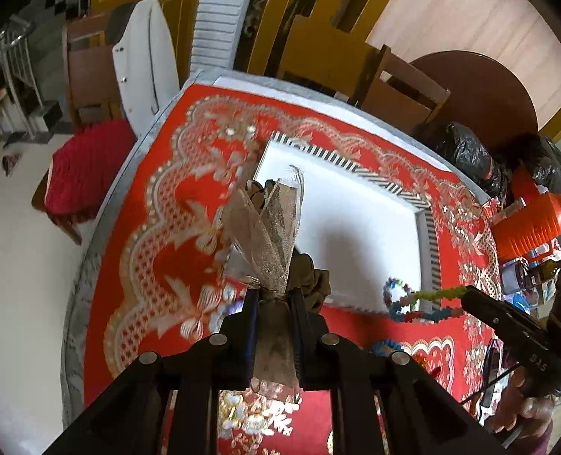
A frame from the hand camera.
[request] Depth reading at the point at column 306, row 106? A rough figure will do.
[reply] 18 in.
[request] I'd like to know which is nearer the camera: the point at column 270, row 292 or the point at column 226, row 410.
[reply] The point at column 270, row 292.
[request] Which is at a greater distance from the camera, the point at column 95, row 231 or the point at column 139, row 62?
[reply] The point at column 139, row 62.
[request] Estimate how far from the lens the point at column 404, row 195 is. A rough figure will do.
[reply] 15 in.
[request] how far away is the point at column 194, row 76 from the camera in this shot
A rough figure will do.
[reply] 16 in.
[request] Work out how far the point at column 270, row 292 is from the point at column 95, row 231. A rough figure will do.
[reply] 10 in.
